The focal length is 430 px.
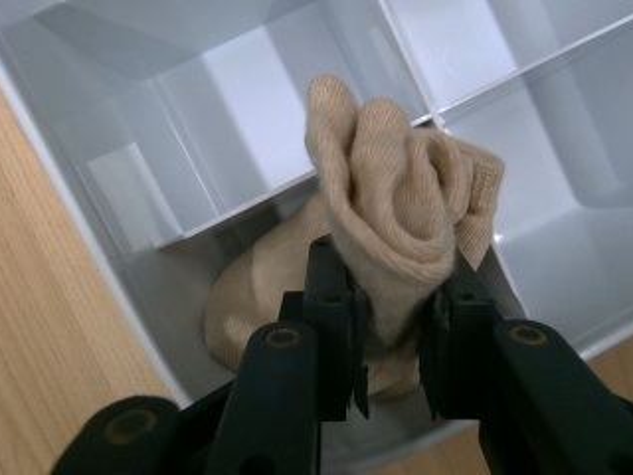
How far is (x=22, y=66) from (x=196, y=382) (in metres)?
0.073

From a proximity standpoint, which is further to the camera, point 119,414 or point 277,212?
point 277,212

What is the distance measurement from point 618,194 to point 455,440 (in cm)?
11.7

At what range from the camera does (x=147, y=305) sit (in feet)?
0.295

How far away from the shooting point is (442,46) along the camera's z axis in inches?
6.34

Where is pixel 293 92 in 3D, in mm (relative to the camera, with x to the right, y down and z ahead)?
(-8, -54, 159)

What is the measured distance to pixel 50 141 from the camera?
85 mm

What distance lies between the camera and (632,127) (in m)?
0.145

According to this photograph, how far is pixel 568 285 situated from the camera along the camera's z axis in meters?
0.164

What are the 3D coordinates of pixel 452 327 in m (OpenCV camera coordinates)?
(0.022, 0.015, 0.070)

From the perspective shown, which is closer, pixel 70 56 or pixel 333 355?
pixel 333 355

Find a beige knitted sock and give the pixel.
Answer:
(398,208)

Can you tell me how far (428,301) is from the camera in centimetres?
7.9

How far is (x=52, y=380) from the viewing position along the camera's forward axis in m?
0.167

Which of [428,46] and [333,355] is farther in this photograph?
[428,46]

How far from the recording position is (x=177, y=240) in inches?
4.41

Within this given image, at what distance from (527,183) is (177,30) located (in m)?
0.136

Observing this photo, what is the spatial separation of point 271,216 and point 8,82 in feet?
0.296
